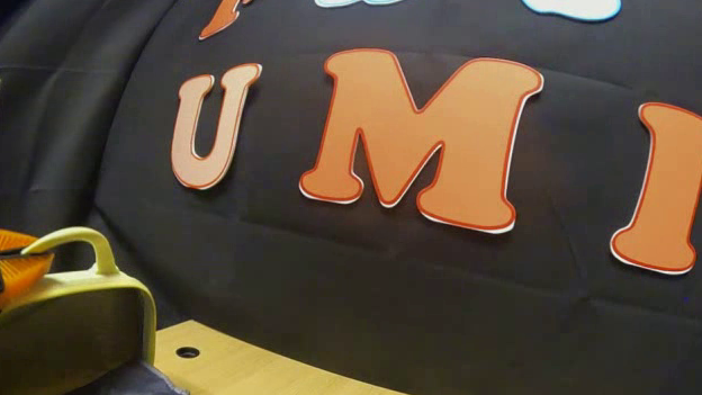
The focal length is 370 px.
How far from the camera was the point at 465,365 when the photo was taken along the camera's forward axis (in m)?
0.482

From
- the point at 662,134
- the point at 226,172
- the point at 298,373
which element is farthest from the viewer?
the point at 226,172

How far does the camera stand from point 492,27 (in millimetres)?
466

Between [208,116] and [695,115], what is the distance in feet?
2.793

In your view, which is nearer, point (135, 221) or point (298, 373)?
point (298, 373)

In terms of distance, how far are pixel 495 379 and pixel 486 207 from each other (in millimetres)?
314

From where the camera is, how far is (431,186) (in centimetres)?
49.5

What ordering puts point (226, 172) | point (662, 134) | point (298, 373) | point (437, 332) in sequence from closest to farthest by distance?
point (662, 134)
point (437, 332)
point (298, 373)
point (226, 172)

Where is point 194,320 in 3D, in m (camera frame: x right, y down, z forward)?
(-0.393, 0.300, 0.758)

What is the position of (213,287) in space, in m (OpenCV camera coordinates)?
(-0.303, 0.197, 0.710)

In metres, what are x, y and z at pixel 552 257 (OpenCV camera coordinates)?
(0.271, 0.082, 0.422)

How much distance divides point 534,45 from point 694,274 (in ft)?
1.458

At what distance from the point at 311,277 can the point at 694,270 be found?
0.614 meters

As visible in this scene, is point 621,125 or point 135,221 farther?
point 135,221

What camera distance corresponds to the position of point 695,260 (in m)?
0.318

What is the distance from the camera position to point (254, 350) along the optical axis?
0.668m

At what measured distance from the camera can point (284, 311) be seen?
0.631 meters

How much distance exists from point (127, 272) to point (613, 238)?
3.440 feet

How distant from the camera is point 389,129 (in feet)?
1.721

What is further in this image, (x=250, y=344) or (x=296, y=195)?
(x=250, y=344)

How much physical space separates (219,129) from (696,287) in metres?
0.876

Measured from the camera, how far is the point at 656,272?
0.349m

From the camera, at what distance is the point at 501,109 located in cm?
45.4
